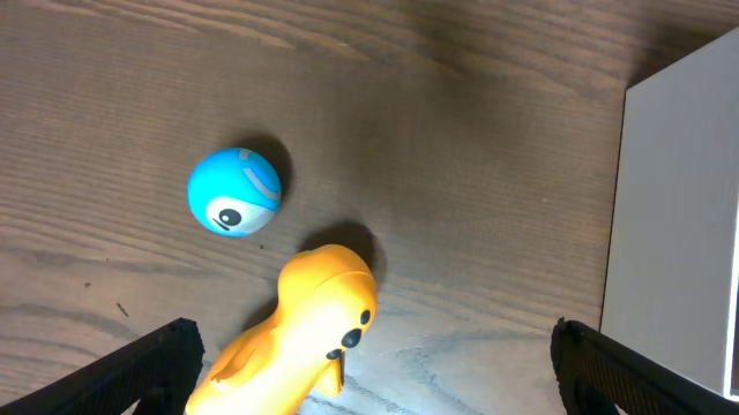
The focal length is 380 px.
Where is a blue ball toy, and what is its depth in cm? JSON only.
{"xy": [234, 189], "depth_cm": 22.6}
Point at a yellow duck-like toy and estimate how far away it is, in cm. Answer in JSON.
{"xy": [281, 361], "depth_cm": 21.2}
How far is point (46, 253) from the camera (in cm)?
28.4
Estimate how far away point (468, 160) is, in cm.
28.2
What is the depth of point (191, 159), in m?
0.286
